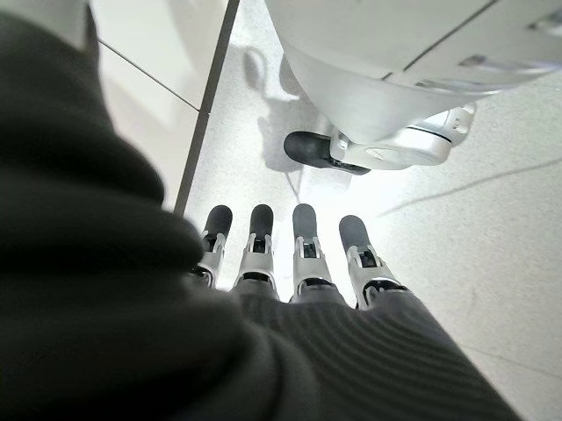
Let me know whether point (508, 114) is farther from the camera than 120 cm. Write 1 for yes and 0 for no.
0
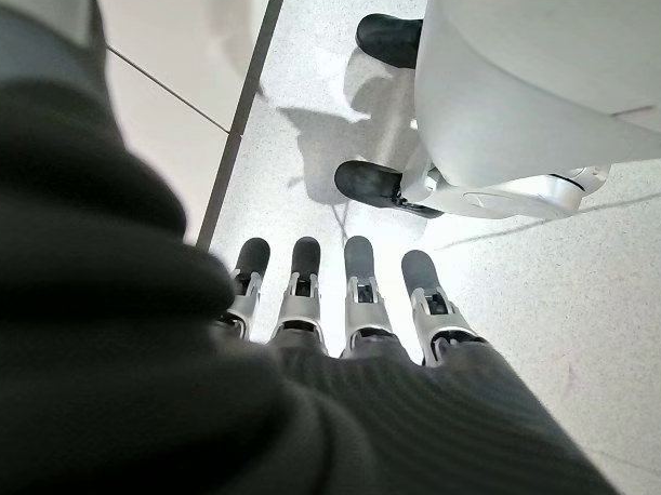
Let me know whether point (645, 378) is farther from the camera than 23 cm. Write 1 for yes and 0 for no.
1
